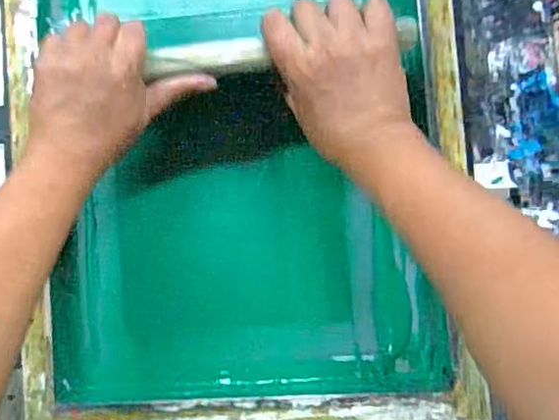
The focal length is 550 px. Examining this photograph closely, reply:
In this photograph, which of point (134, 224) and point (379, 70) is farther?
point (134, 224)

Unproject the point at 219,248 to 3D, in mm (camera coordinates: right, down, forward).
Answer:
(-63, 38, 541)

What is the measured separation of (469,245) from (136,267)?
295 millimetres

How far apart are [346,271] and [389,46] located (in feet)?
0.702

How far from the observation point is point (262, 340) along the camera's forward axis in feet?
1.755

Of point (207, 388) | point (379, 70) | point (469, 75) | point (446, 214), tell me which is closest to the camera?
point (446, 214)

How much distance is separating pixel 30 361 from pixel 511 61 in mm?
527

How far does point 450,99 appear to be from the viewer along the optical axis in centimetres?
52.4

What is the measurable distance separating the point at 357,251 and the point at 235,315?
0.129 m

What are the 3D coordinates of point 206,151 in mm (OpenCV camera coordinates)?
(-74, -57, 531)

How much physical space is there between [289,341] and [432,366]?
0.420 ft

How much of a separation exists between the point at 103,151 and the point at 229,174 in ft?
0.540

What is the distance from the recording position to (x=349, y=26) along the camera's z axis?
421mm

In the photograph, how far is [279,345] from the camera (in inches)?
21.07

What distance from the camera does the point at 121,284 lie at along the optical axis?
0.512m

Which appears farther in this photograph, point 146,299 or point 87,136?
point 146,299

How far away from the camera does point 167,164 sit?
522 millimetres

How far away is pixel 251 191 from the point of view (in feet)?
1.779

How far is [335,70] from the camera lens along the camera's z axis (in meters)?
0.409

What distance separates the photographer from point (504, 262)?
34.7 cm

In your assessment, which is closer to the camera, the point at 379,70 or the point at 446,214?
the point at 446,214

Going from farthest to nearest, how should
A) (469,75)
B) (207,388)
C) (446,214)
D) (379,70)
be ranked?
(469,75)
(207,388)
(379,70)
(446,214)

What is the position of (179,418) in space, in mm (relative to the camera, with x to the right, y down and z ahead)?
(-90, 184, 478)
